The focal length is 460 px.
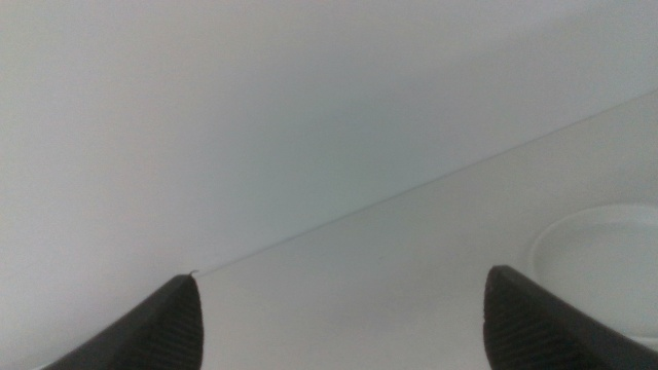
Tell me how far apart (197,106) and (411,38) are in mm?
297

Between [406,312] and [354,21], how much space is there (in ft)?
1.206

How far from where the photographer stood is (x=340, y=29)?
59.9cm

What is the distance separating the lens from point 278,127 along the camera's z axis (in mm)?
641

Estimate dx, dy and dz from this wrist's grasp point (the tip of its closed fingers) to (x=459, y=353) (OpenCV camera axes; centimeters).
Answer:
(13.0, 14.1, 36.0)

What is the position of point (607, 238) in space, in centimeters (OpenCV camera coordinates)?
(32.4, 6.3, 54.5)

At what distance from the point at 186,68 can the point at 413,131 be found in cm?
33.1

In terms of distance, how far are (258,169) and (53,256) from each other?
0.312 meters

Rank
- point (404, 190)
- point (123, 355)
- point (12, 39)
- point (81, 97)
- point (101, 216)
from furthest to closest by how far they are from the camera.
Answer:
point (404, 190)
point (101, 216)
point (81, 97)
point (12, 39)
point (123, 355)

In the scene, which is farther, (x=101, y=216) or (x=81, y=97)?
(x=101, y=216)

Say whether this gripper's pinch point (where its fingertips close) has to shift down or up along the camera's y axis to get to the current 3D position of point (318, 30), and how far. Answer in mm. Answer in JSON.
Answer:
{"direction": "up", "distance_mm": 228}

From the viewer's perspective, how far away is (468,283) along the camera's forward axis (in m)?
0.552

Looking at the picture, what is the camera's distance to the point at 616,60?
714mm

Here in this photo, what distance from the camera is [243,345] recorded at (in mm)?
583

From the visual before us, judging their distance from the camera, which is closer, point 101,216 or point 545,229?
point 545,229

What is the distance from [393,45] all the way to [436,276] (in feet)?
1.012

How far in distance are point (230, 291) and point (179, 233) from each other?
0.114 meters

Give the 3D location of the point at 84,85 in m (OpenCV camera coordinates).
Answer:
(-0.289, -0.118, 0.556)

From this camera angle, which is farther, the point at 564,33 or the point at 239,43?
the point at 564,33

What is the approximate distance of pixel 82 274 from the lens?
0.685 meters

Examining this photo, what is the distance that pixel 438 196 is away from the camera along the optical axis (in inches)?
27.86

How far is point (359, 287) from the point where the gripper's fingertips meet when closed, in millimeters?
491

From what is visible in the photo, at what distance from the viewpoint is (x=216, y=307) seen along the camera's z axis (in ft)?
2.154

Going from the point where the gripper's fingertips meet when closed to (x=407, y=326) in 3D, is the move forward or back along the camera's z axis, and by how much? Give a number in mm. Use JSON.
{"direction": "forward", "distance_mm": 405}

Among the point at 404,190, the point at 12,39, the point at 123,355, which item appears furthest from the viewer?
the point at 404,190

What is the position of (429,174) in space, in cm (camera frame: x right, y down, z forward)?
(16.0, -1.8, 73.9)

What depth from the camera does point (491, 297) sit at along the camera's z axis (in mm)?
115
